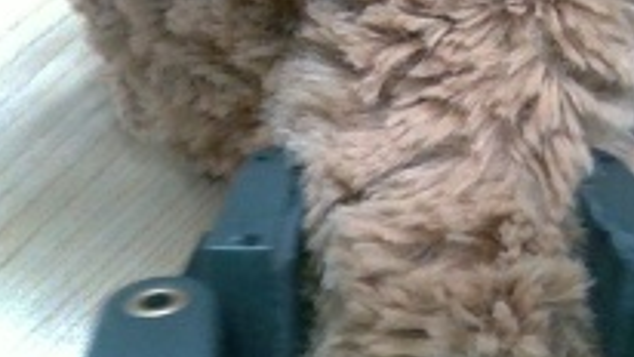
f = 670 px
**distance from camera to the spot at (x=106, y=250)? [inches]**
Approximately 5.8 in.

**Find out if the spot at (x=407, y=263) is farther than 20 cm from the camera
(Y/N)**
N

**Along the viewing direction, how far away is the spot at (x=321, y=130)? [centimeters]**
Its depth is about 9.6 cm.

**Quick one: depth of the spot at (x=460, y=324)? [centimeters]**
It's about 8.2 cm away.

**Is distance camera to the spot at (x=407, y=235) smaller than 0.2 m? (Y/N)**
Y

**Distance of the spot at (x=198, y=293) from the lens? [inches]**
The depth is 3.0 in.

